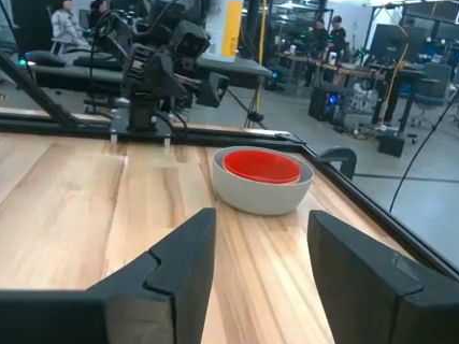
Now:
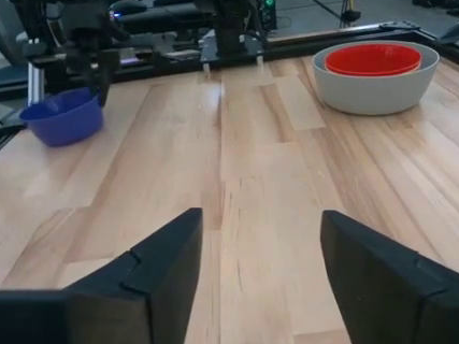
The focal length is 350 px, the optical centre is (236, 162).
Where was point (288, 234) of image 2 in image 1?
hidden
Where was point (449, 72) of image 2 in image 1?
[322, 186]
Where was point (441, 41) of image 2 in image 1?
[320, 159]
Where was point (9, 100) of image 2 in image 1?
out of view
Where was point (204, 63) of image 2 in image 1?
[112, 134]
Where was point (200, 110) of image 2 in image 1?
[98, 180]
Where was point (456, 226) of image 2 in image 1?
[307, 326]
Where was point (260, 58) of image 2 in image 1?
[168, 141]
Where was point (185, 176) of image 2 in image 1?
[67, 249]
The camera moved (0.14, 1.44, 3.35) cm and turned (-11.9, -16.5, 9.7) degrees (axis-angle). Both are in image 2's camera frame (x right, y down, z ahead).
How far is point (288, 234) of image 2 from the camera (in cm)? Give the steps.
Match in image 1: hidden, so can't triangulate
Depth ≈ 29.5 cm
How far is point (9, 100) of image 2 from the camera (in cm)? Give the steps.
Match in image 1: out of view, so can't triangulate
Depth ≈ 70.6 cm
